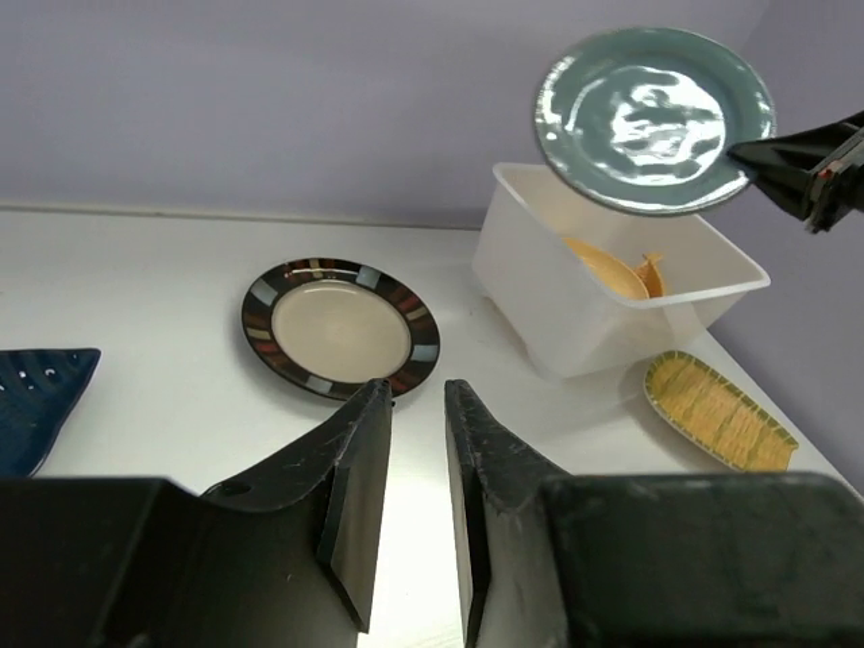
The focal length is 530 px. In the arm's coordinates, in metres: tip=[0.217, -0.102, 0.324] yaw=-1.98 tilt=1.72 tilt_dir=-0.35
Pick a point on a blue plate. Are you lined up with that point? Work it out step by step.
Blue plate: at (34, 405)
Where the gripper would land if it went straight down: below the image
Gap right in the image ≈ -0.227 m
Gap up in the image ≈ 0.161 m
Image right, in the arm's axes = (cos(yaw), sin(yaw)) = (cos(-1.98), sin(-1.98)) = (-0.398, -0.917)
Image up, in the arm's axes = (-sin(yaw), cos(yaw)) = (0.917, -0.398)
Move = gap right * image right + gap up * image up = -0.227 * (-0.398, -0.917) + 0.161 * (0.917, -0.398) = (0.238, 0.144) m
Goal = tip + move = (0.217, -0.102) + (0.238, 0.144) = (0.455, 0.042) m
Length of the move = sqrt(0.238^2 + 0.144^2) = 0.278 m
Lined up (within 0.02 m)? 0.278 >= 0.02, so no
